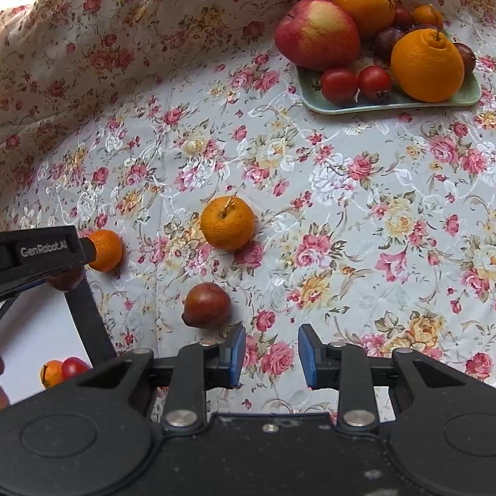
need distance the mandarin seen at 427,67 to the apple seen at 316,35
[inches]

4 inches

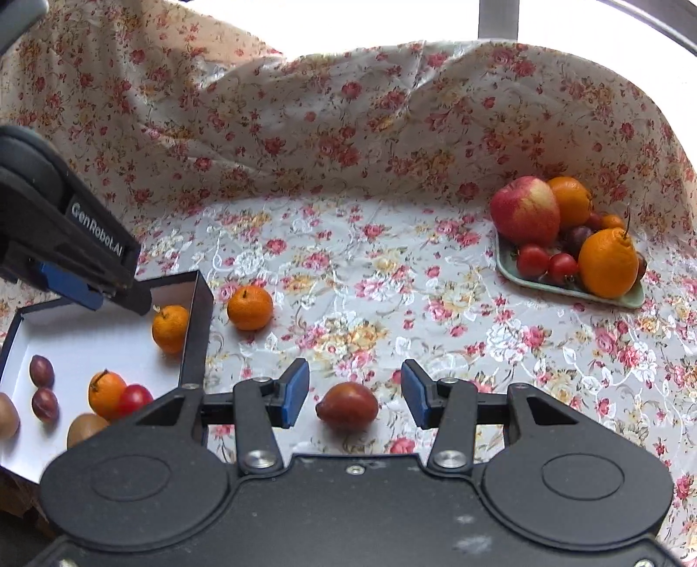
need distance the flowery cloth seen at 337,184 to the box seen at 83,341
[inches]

15 inches

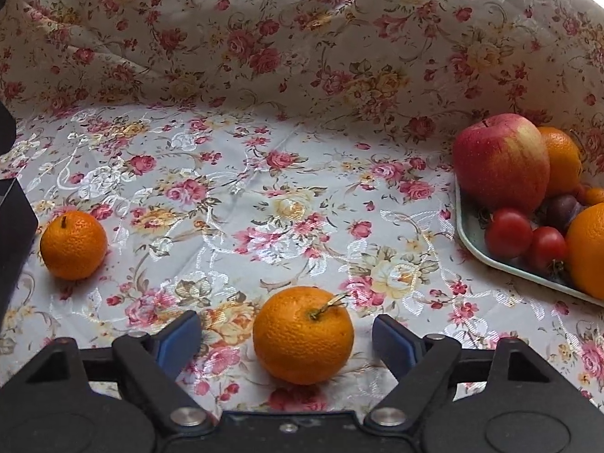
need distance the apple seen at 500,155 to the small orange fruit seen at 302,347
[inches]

7 inches

